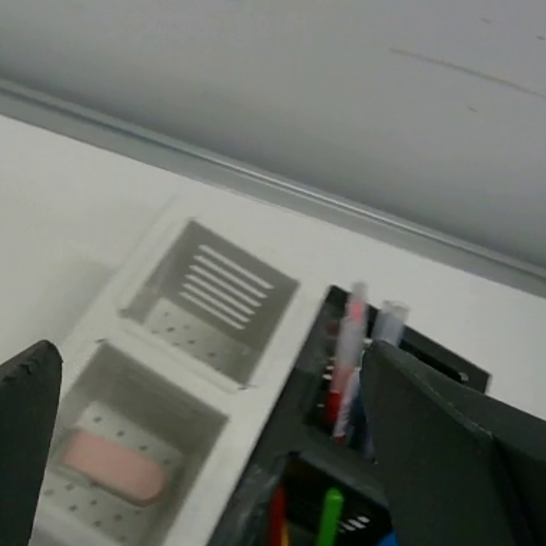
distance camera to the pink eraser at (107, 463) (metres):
0.32
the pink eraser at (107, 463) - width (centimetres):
2
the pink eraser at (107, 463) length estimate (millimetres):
60
